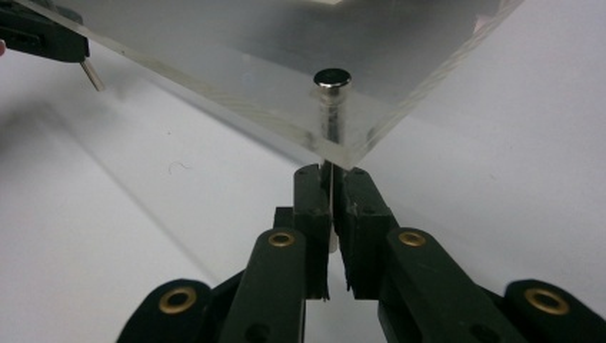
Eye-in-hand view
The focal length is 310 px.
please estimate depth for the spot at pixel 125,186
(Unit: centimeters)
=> 18.4 cm
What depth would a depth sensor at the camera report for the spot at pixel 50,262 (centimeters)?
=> 16.5 cm
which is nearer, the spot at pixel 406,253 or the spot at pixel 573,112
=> The spot at pixel 406,253
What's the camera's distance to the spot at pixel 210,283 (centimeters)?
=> 13.5 cm
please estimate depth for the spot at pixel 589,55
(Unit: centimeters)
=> 15.6 cm
